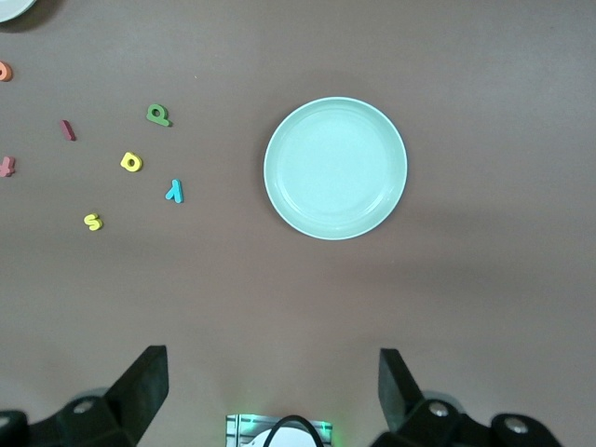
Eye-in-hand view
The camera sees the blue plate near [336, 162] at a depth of 0.518 m.
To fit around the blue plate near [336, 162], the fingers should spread 0.197 m.
